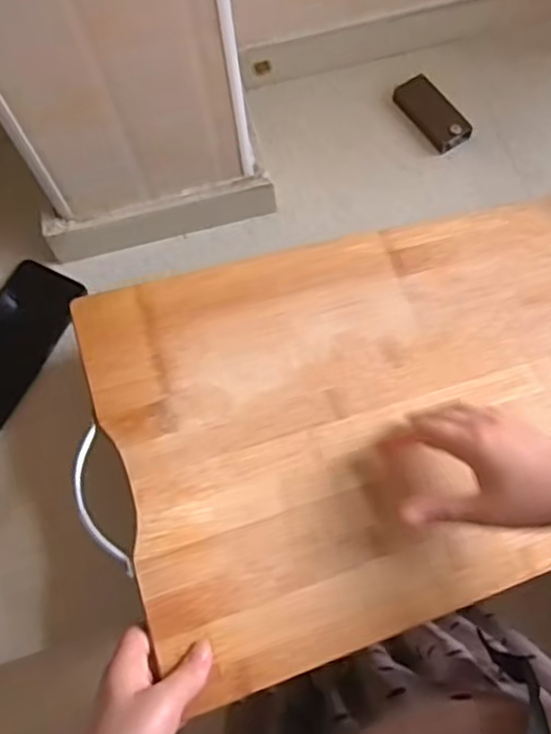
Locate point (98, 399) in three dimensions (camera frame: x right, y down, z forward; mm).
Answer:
(-135, 24, 548)

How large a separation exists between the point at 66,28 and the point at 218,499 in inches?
13.90

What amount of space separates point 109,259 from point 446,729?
0.521 m

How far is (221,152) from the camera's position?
64.9cm

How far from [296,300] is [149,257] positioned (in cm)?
20.0

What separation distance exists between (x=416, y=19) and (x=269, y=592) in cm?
62.6

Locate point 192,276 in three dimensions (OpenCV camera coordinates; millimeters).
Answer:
(-70, -79, 599)

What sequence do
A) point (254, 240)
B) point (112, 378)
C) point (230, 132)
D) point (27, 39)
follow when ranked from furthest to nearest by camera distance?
point (254, 240) > point (230, 132) > point (112, 378) > point (27, 39)

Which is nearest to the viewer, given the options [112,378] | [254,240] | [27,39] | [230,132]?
[27,39]

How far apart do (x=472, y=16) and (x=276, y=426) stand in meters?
0.536

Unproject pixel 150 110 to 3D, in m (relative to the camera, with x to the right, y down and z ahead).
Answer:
(-0.103, -0.215, 0.576)

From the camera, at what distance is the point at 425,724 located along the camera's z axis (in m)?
0.442

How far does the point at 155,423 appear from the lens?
54.5 cm

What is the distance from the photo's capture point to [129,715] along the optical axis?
424mm

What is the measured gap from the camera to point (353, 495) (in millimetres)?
546

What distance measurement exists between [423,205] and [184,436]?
372 millimetres

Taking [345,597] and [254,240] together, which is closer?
[345,597]

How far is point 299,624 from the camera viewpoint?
51.0 centimetres

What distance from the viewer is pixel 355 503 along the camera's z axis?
543 mm

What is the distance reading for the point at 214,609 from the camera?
1.647 feet

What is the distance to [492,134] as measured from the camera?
0.751 meters

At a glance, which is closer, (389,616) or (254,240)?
(389,616)
